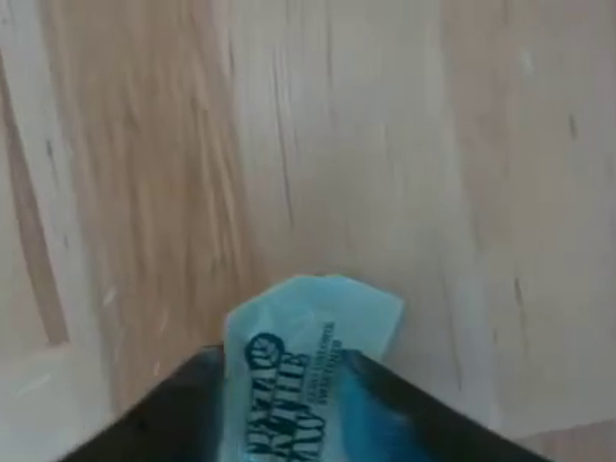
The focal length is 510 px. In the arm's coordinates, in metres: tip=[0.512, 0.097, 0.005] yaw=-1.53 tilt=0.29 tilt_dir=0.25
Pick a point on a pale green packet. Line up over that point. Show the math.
Pale green packet: at (319, 316)
Going straight down, the gripper lands at: (287, 378)
Error right in the image ≈ 0.007 m
Error up in the image ≈ 0.015 m
Image right, in the arm's axes = (cos(yaw), sin(yaw)) = (cos(-1.53), sin(-1.53)) = (0.041, -0.999)
Image up, in the arm's axes = (-sin(yaw), cos(yaw)) = (0.999, 0.041)
Move = error right * image right + error up * image up = 0.007 * (0.041, -0.999) + 0.015 * (0.999, 0.041) = (0.015, -0.006) m
Goal = tip + move = (0.512, 0.097) + (0.015, -0.006) = (0.527, 0.091) m
Distance to move = sqrt(0.015^2 + (-0.006)^2) = 0.016 m
Lined up already (within 0.02 m)? 0.016 < 0.02, so yes
